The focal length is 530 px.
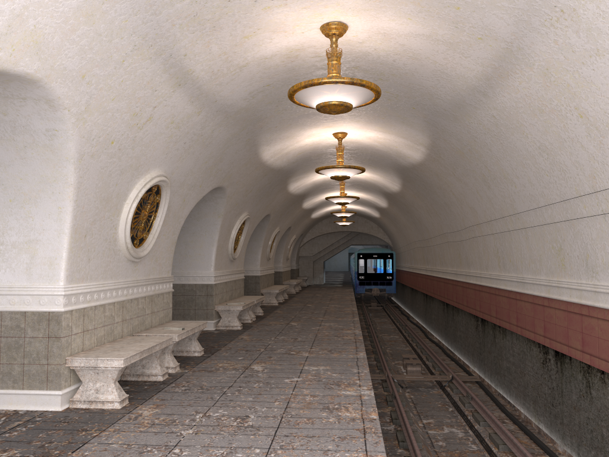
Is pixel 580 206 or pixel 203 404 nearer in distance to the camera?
pixel 203 404

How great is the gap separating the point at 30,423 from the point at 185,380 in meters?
2.01

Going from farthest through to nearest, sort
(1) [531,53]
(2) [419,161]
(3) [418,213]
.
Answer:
1. (3) [418,213]
2. (2) [419,161]
3. (1) [531,53]

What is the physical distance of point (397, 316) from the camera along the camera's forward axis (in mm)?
22352

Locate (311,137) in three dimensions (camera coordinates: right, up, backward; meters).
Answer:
(0.14, 1.83, -10.56)

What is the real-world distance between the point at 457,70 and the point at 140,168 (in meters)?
3.91

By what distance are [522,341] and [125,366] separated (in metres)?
6.31

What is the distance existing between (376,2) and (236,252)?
28.9ft

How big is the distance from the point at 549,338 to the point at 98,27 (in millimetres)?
6573

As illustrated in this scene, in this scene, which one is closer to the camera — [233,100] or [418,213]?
[233,100]

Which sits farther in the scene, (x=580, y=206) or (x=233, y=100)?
(x=233, y=100)

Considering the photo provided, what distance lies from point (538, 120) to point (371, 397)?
138 inches

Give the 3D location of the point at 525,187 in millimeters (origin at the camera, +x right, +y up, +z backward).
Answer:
(3020, 557, -7209)

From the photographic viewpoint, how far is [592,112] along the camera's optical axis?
189 inches

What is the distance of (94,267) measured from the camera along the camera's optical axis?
5.94 m

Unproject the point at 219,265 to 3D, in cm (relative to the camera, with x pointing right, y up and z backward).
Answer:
(-190, -83, -1172)

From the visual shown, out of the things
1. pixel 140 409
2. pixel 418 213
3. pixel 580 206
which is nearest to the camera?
pixel 140 409

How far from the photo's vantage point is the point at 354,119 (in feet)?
31.2

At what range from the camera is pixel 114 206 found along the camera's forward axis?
6132 millimetres

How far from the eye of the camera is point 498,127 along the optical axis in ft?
22.0

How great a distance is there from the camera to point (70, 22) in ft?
12.6

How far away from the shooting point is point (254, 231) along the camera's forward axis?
669 inches

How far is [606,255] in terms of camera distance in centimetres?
551
